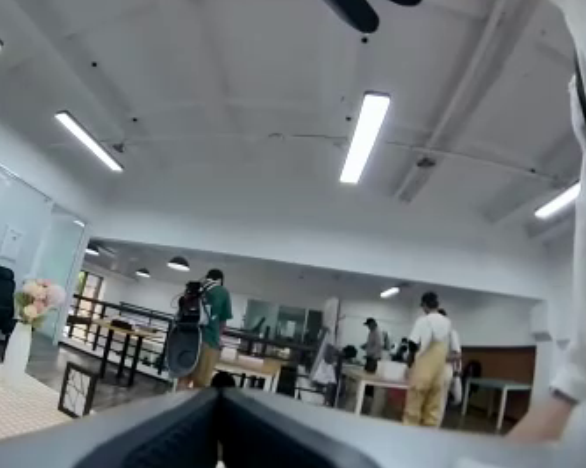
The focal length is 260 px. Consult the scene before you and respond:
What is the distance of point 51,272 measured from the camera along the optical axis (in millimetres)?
2891

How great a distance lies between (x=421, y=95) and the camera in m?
2.699

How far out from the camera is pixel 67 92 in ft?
7.972

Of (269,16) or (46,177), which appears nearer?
(269,16)

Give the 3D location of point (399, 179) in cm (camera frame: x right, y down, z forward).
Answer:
(160.1, -80.9, 406.0)

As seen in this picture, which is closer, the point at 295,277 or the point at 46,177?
the point at 46,177

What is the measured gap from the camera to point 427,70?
7.932 feet

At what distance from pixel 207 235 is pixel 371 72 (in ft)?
9.671

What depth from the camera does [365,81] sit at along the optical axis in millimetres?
2642

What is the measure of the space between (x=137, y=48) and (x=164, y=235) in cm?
265.6

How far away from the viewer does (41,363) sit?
1.892 metres

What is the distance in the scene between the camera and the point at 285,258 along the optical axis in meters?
3.792

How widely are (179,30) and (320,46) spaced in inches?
54.00

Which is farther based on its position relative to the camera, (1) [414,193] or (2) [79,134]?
(1) [414,193]

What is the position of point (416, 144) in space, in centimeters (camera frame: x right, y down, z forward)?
(160.7, -112.8, 339.0)

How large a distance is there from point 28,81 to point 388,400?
298.92 inches

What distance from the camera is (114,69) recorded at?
7.893 ft

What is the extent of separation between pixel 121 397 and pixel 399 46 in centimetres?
437.1

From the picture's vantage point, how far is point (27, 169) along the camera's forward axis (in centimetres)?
234.4

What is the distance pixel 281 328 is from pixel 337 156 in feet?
9.705

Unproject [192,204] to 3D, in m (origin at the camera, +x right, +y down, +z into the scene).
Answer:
(-1.580, -0.502, 3.999)

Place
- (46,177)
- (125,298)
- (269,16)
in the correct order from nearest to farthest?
(269,16)
(46,177)
(125,298)

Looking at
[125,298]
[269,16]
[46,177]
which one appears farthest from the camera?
[125,298]
